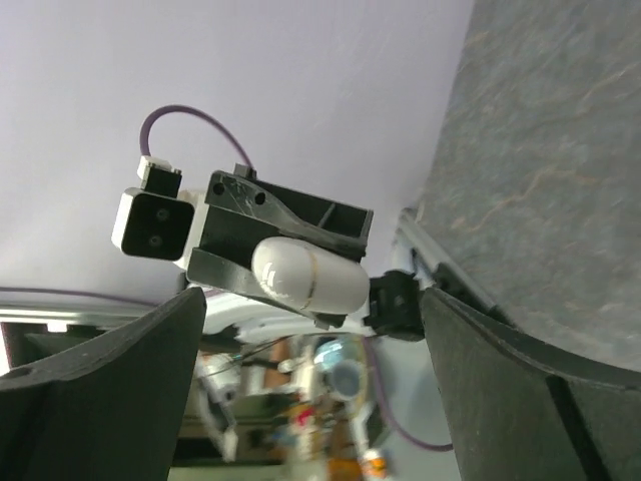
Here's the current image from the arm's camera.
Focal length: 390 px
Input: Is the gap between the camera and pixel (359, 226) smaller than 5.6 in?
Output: Nope
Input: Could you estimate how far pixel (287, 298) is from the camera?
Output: Approx. 14.8 cm
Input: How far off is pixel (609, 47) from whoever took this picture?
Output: Approx. 36.5 cm
